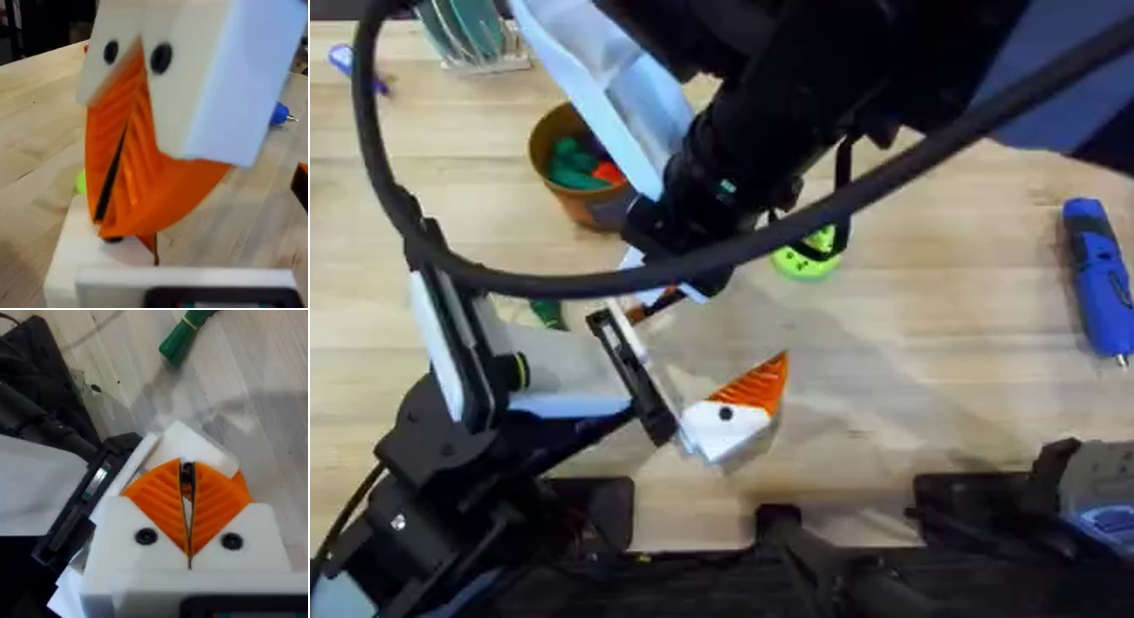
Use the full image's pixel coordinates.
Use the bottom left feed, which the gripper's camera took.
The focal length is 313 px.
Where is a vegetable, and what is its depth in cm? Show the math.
Position in the image: (186, 331)
Edges: (176, 325), (193, 337)
Size in the image = sqrt((193 - 176)**2 + (337 - 325)**2) = 21 px
True size ~ 2.4 cm
Depth = focal length * true size / size in the image = 313 * 2.4 / 21 = 35.8 cm
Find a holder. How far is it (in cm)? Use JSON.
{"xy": [191, 442], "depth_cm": 19.6}
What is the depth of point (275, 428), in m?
0.355
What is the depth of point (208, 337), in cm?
35.5
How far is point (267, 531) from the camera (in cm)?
13.2
